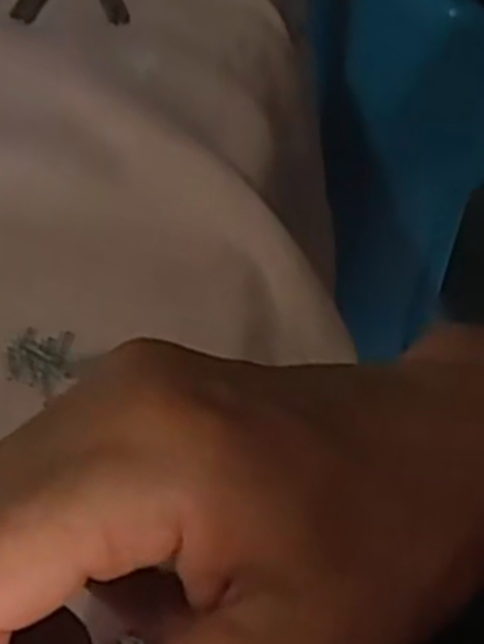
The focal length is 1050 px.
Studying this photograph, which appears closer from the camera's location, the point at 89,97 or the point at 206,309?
the point at 206,309

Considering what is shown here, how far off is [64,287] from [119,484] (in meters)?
0.158

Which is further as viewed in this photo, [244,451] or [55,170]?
[55,170]

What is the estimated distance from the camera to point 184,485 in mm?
176

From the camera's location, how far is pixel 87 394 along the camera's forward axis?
0.190 metres

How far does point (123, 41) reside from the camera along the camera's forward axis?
39.2 cm

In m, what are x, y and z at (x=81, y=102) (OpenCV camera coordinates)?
(-0.054, -0.073, 0.360)

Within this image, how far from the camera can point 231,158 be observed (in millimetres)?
358

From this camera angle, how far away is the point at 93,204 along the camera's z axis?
0.339 m

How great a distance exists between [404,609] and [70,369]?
14.6cm

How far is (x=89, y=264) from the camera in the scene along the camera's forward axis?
0.327 metres

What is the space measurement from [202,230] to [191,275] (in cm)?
1.7

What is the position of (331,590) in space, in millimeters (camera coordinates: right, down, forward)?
(16, 48, 185)

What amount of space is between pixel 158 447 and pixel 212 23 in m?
0.252

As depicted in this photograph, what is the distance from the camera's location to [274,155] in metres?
0.376

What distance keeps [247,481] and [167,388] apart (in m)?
0.022

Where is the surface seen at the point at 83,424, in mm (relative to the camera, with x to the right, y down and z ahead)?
(-27, 18, 182)

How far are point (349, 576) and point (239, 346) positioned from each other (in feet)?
0.443

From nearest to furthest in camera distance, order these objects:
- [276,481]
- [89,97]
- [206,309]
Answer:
[276,481], [206,309], [89,97]

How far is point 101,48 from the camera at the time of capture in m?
0.386

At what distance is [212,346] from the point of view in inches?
12.26

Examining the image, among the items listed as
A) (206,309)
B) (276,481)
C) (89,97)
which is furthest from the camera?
(89,97)

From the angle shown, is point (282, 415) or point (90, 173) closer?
point (282, 415)
